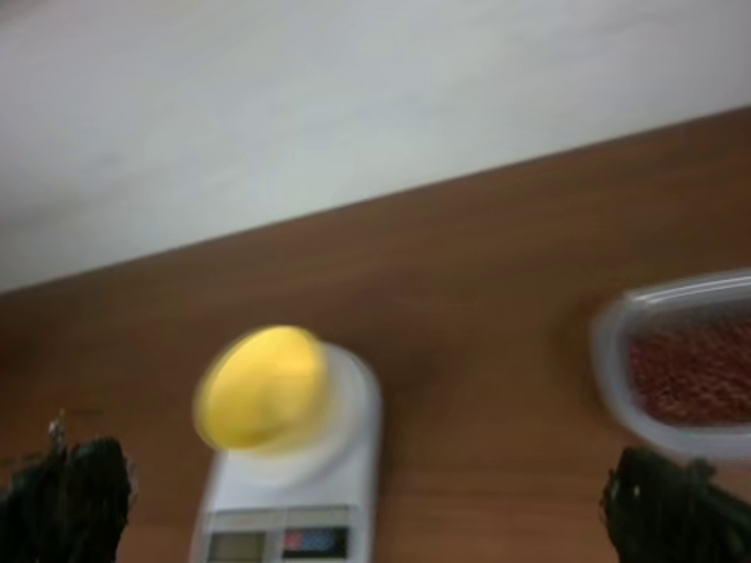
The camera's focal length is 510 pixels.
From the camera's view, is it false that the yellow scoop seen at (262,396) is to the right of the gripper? yes
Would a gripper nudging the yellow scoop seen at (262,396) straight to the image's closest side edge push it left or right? left
